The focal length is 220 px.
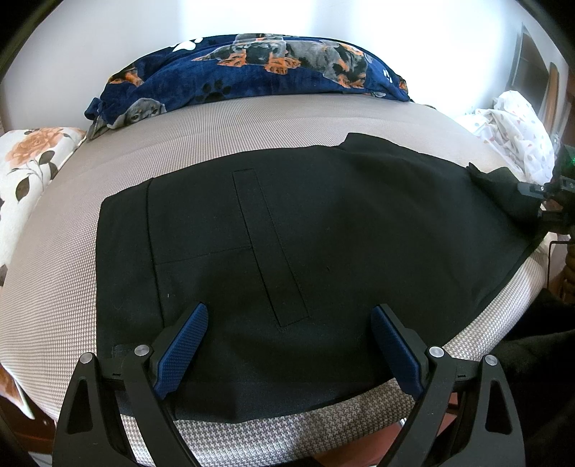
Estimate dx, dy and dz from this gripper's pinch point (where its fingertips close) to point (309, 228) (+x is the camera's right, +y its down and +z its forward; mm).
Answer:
(13, -44, 11)

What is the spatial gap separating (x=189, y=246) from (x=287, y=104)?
0.368m

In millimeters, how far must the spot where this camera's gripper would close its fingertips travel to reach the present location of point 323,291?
23

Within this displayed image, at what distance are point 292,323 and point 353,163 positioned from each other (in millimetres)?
150

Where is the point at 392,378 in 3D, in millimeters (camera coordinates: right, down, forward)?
(59, 77, 98)

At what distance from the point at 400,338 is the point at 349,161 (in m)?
0.160

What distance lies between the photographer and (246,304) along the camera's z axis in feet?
0.367

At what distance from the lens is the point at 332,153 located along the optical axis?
0.193 meters

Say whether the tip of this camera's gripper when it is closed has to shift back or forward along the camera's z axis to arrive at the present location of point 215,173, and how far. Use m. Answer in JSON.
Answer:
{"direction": "forward", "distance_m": 0.024}

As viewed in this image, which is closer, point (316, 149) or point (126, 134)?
point (316, 149)

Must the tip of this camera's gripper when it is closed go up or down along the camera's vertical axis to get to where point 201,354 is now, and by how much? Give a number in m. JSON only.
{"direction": "down", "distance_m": 0.020}

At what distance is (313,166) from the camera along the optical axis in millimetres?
173

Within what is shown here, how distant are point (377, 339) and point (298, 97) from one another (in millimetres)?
479

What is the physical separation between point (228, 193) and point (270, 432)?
0.150 m

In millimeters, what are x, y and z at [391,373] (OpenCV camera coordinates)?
(58, 73, 98)

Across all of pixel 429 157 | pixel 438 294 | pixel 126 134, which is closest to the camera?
pixel 438 294

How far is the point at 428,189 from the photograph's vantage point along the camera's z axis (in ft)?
0.608

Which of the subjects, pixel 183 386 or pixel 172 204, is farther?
pixel 172 204

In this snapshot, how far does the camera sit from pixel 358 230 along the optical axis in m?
0.145

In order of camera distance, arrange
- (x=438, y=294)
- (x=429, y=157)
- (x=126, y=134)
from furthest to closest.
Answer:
(x=126, y=134) → (x=429, y=157) → (x=438, y=294)

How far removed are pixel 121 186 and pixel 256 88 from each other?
0.344m

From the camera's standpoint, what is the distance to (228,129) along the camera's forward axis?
28.3 centimetres

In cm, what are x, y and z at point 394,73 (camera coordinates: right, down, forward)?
(35.6, -57.3, 51.6)

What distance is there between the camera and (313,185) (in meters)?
0.162

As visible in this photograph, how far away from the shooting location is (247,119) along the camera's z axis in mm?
307

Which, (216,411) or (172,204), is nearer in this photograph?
(216,411)

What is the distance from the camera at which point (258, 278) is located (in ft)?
0.394
